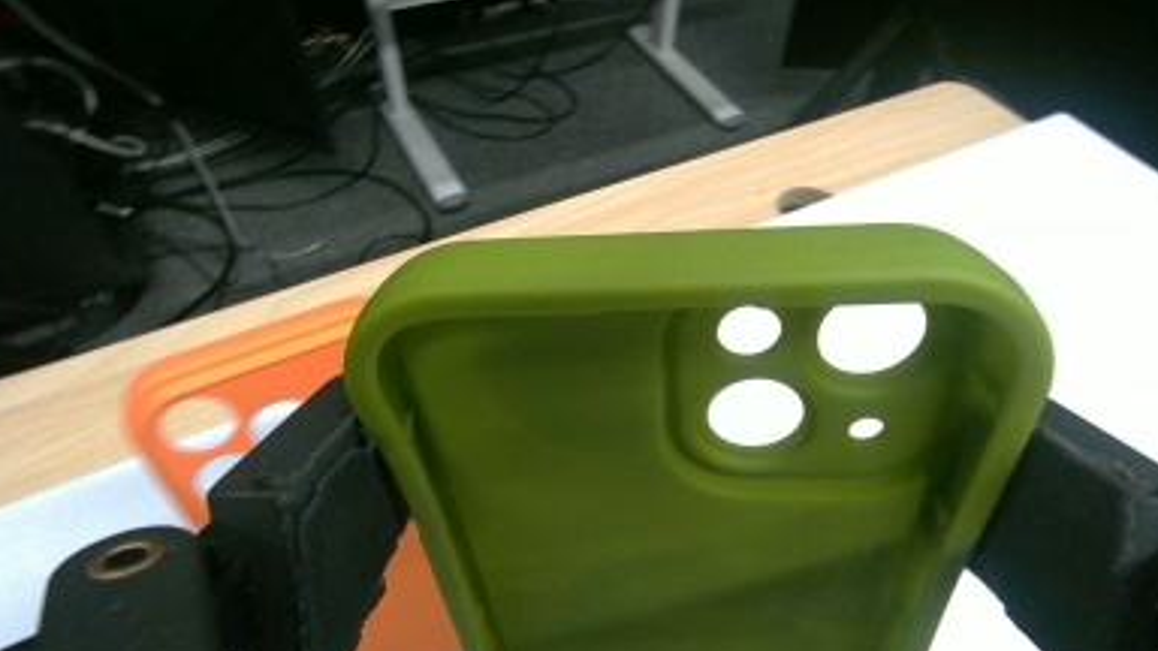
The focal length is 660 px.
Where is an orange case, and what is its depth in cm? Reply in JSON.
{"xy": [263, 366], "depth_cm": 16.8}
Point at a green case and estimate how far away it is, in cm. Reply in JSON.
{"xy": [695, 568], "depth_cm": 9.5}
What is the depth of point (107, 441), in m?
0.34
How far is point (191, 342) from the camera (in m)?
0.38
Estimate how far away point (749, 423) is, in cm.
33.7
